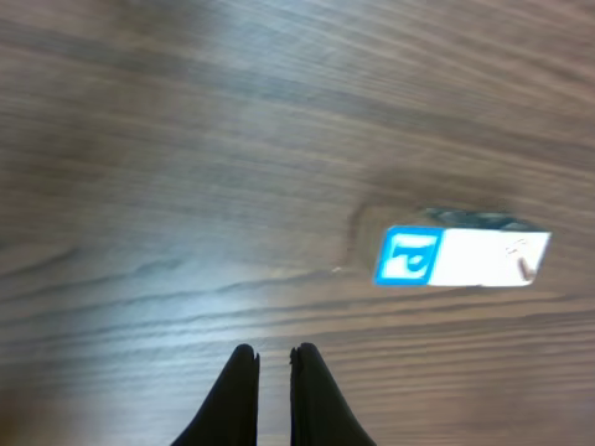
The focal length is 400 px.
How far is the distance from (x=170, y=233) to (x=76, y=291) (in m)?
0.06

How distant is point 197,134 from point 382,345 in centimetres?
16.7

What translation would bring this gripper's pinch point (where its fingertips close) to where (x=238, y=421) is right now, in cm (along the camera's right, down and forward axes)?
(-0.1, -0.4, -3.4)

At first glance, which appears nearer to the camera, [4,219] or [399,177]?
[4,219]

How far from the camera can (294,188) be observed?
19.8cm

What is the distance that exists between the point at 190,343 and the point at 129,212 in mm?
81

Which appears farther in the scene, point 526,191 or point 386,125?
point 526,191

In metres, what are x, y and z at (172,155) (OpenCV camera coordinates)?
(-0.056, -0.030, 0.177)

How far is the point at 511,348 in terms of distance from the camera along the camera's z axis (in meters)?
0.28

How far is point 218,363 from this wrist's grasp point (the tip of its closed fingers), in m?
0.14

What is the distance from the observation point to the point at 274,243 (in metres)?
0.21

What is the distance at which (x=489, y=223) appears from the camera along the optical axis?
21.4 centimetres

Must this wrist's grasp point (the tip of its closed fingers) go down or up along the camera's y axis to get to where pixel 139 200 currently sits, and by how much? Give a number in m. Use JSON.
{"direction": "up", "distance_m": 0.045}

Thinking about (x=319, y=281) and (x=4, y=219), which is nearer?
(x=4, y=219)

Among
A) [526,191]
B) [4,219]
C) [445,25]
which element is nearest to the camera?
[4,219]

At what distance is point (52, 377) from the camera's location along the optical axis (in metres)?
0.20

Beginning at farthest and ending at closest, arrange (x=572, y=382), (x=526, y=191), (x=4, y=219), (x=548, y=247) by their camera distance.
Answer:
(x=572, y=382)
(x=548, y=247)
(x=526, y=191)
(x=4, y=219)

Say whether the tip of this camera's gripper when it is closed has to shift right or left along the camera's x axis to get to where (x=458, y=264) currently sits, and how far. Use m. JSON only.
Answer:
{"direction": "right", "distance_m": 0.086}

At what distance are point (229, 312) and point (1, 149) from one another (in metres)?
0.13

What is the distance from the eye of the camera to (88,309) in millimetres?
193

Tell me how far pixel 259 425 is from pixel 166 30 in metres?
0.23

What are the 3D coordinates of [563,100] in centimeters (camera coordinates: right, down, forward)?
(13.8, -6.4, 21.9)

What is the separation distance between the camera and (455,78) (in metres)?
0.20

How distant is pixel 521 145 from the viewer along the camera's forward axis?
223 millimetres

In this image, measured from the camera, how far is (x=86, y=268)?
185mm

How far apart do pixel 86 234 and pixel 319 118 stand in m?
0.12

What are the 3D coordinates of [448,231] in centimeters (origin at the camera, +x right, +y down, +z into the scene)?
(7.0, 0.4, 19.4)
